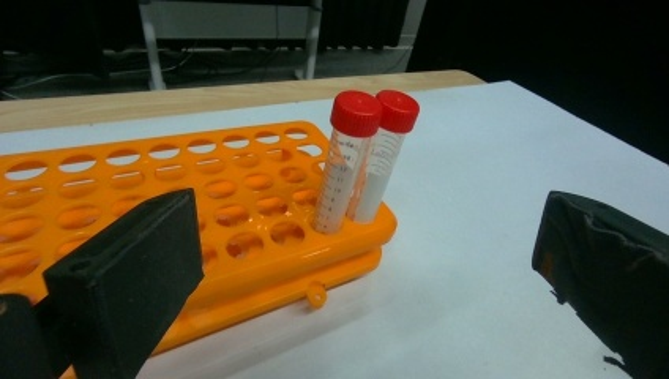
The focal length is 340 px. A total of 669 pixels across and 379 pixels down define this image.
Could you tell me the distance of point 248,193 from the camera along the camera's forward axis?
0.20 metres

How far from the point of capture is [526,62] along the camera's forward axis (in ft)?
3.46

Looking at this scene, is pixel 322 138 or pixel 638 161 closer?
pixel 322 138

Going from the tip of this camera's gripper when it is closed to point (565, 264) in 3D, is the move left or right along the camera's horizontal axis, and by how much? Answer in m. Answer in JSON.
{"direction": "right", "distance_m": 0.040}

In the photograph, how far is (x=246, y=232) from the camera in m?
0.17

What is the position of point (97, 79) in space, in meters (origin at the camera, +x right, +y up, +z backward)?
(-1.101, 0.512, -1.575)

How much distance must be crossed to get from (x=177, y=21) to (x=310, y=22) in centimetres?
59.7

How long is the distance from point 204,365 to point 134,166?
0.12 metres

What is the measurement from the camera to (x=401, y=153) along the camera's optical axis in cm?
34.7

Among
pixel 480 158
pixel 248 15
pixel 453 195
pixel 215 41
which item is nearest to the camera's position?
pixel 453 195

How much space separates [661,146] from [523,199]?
0.72 metres

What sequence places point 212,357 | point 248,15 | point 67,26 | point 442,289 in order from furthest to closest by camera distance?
point 248,15
point 67,26
point 442,289
point 212,357

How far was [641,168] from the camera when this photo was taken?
41.3 centimetres

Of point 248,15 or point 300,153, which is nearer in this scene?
point 300,153

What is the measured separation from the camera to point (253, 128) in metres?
0.25

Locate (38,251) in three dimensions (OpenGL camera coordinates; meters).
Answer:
(-0.129, -0.027, -0.148)

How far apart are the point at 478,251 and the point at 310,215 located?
14.4 cm

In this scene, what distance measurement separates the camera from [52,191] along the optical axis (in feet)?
0.57

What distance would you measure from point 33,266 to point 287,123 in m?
0.17

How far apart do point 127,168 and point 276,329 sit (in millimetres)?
125

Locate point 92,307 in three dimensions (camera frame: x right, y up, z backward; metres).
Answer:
(-0.039, -0.019, -0.055)

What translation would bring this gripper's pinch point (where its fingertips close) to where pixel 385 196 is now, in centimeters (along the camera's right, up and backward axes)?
(3.4, 0.2, -17.7)

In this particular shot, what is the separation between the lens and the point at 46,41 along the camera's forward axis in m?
1.39

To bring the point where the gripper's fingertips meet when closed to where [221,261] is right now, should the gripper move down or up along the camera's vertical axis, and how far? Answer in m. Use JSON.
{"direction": "down", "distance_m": 0.025}

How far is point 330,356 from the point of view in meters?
0.18

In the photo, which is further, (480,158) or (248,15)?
(248,15)

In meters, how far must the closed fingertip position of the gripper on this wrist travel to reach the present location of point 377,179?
0.06
